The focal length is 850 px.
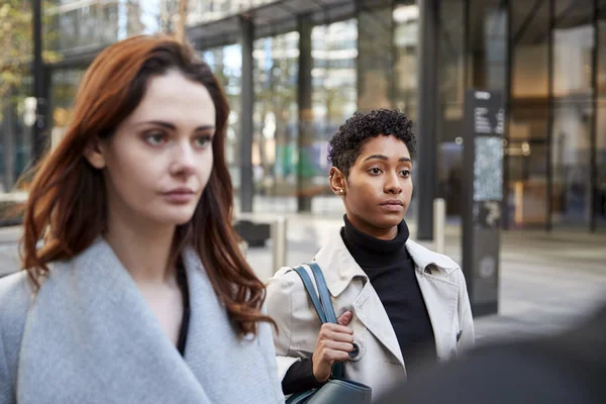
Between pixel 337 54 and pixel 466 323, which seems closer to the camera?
pixel 466 323

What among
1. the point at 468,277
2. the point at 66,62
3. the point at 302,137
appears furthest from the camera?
the point at 66,62

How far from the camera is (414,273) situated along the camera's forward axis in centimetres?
272

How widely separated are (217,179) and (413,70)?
23.4m

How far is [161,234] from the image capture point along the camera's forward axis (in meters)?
1.65

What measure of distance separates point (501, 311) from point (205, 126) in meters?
9.05

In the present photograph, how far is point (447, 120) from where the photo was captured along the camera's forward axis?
23375 millimetres

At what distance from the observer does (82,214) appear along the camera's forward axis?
1.62 metres

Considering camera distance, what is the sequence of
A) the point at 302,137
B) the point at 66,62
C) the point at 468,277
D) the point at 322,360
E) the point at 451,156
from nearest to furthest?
the point at 322,360
the point at 468,277
the point at 451,156
the point at 302,137
the point at 66,62

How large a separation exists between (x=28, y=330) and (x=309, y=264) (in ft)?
4.38

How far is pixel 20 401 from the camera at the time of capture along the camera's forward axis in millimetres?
1493

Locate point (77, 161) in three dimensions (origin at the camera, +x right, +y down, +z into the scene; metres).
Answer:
(-0.43, -0.08, 1.62)

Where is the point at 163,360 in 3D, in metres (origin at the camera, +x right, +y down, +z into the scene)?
(-0.25, 0.28, 1.50)

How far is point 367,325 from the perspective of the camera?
99.4 inches

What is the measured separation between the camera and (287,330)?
263 centimetres

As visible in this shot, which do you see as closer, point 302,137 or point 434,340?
point 434,340

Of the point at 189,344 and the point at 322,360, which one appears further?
the point at 322,360

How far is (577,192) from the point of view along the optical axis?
2316 centimetres

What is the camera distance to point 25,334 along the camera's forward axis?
1518 millimetres

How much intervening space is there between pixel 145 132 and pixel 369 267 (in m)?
1.34

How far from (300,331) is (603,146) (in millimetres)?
21807

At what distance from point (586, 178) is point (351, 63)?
817cm

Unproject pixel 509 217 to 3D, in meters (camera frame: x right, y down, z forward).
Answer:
(5.77, 0.44, 23.69)
